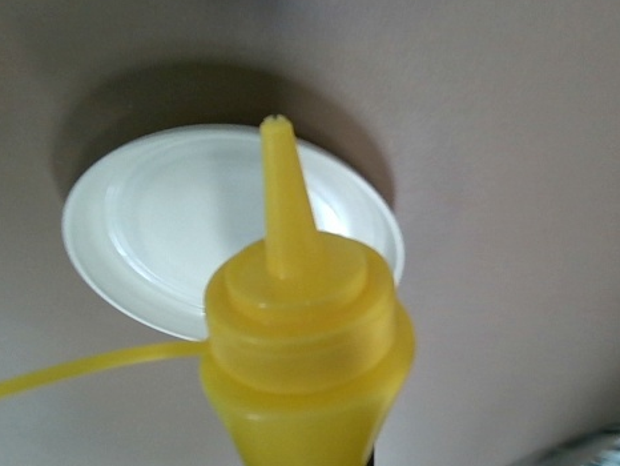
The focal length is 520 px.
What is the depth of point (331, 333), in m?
0.08
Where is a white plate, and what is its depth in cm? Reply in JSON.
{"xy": [170, 203], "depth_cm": 30.3}
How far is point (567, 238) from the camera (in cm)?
35.4
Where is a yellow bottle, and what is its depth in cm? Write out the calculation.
Location: (306, 361)
Edge pixels: (208, 322), (400, 386)
Size in the image = √((400 - 208)² + (386 - 322)²) = 202 px
True size ≈ 3.5 cm
Distance from the camera = focal length · true size / size in the image = 520 · 3.5 / 202 = 9.0 cm
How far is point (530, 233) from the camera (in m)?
0.35
